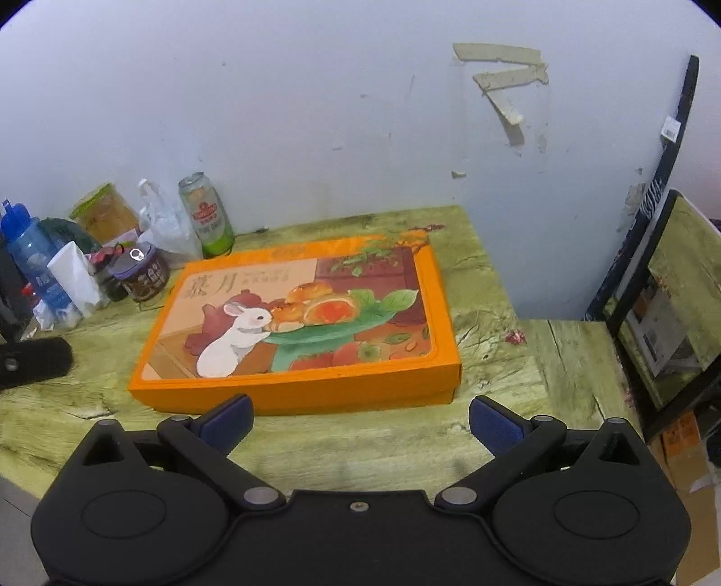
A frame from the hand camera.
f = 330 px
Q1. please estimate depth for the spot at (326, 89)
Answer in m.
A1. 0.455 metres

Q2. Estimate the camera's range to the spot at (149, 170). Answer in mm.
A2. 521 millimetres

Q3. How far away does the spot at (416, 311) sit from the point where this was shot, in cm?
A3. 35.0 centimetres

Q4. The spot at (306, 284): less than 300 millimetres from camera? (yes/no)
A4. no

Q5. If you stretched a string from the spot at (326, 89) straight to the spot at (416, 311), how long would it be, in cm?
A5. 39.4 centimetres

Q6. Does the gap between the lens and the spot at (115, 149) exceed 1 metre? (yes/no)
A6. no

